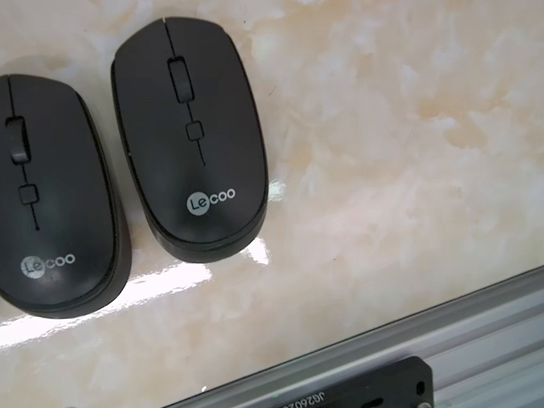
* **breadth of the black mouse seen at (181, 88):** 55 millimeters.
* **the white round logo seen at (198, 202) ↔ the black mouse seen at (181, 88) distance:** 42 millimeters.
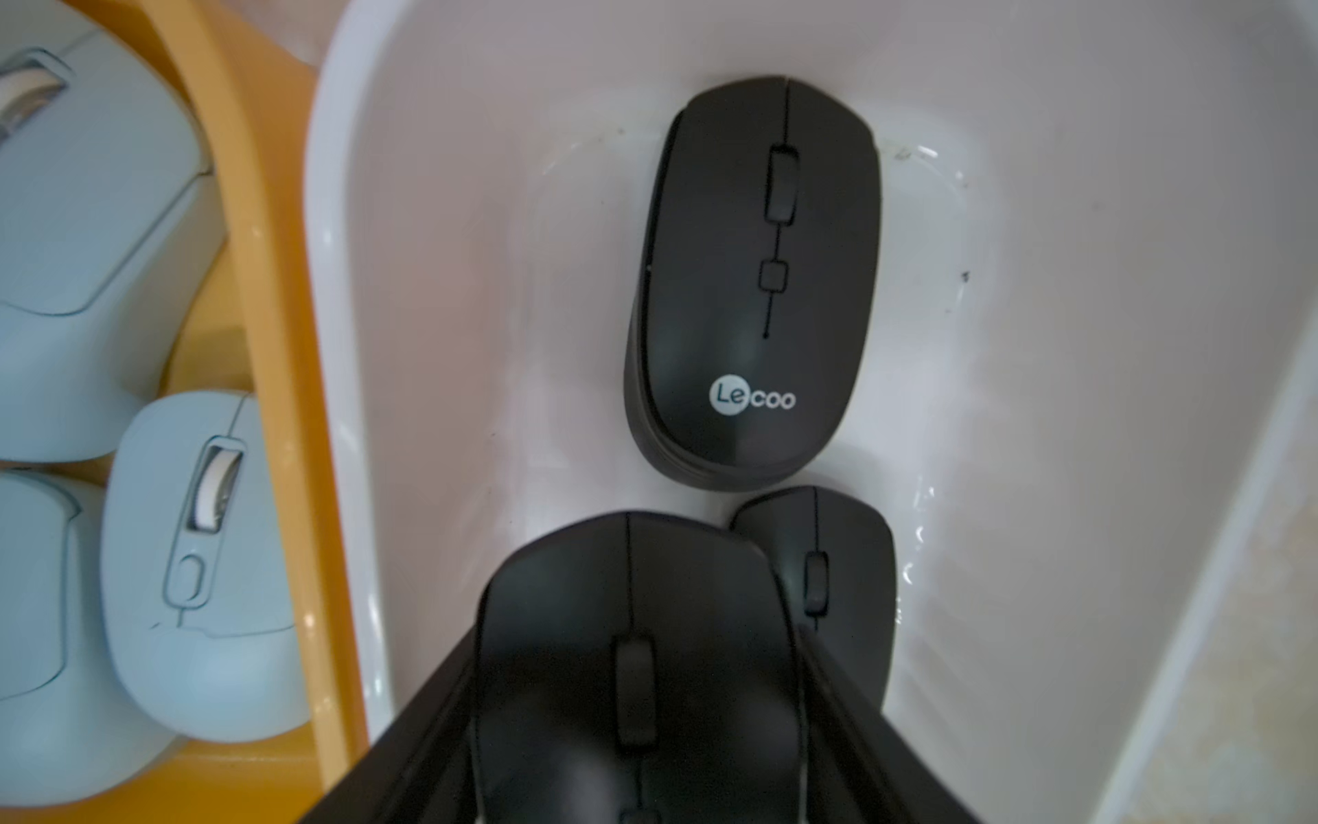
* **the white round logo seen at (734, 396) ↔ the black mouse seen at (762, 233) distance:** 35 millimeters.
